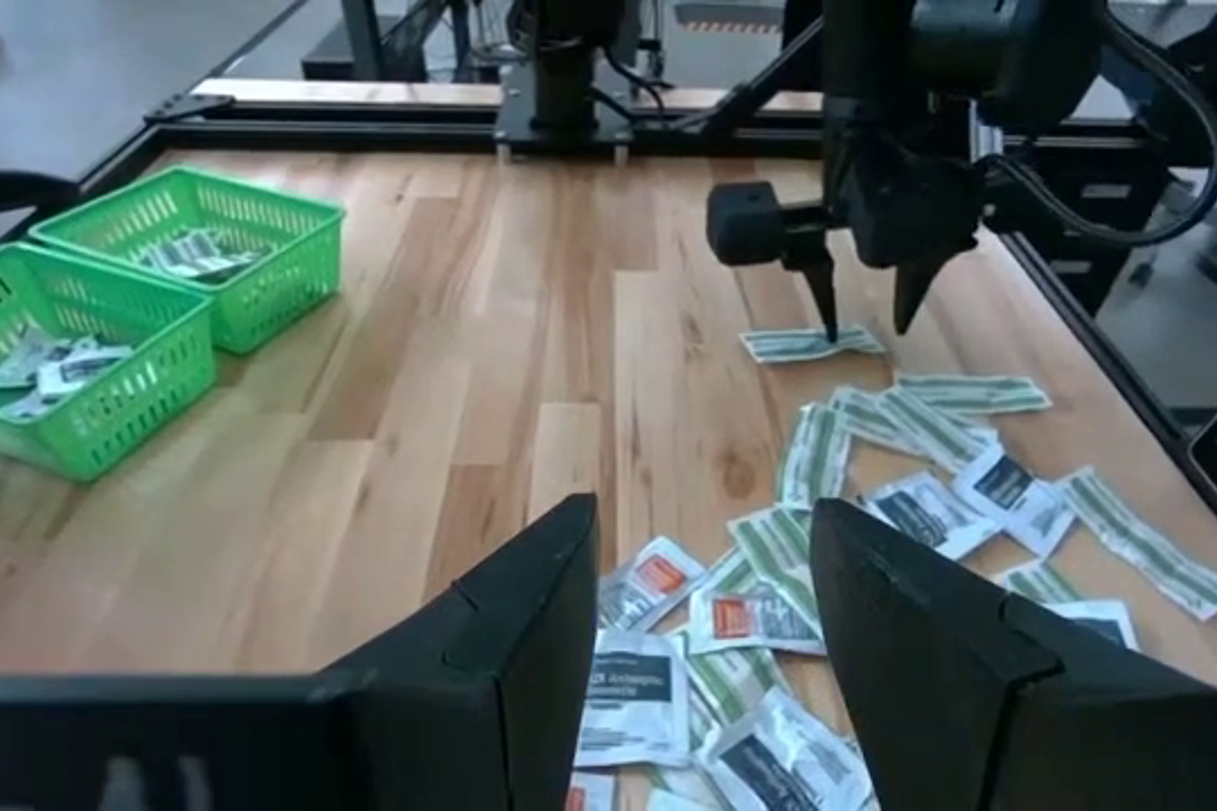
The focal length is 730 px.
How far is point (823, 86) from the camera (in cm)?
39.1
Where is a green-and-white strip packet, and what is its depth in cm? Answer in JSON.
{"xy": [1191, 584], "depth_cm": 35.0}
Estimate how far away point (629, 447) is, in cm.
40.8
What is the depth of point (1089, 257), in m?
0.790
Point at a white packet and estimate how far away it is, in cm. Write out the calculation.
Position in the image: (634, 717)
Edges: (632, 634), (632, 762)
Apparent size = 762 - 634 = 128 px
Physical size ≈ 5.3 cm
Distance from the camera = focal length × physical size / apparent size = 730 × 5.3 / 128 = 30.2 cm
